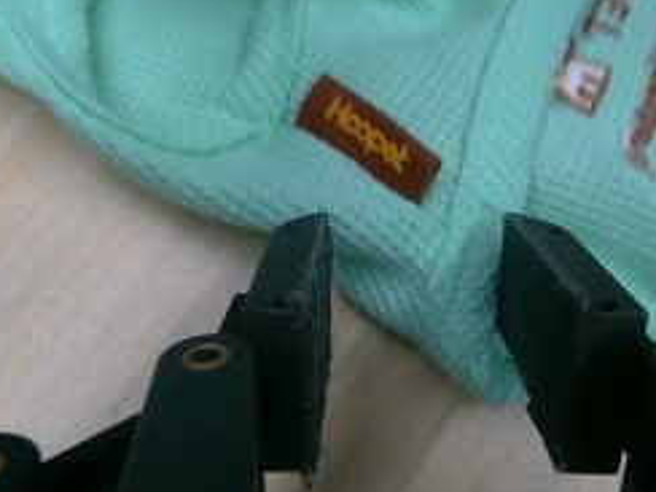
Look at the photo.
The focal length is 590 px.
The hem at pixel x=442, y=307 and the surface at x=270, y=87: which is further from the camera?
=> The surface at x=270, y=87
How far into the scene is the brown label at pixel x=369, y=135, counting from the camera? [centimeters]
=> 9.9 cm
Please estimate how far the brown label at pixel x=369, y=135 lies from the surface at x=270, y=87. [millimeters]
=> 36 mm
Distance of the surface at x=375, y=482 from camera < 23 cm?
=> Yep
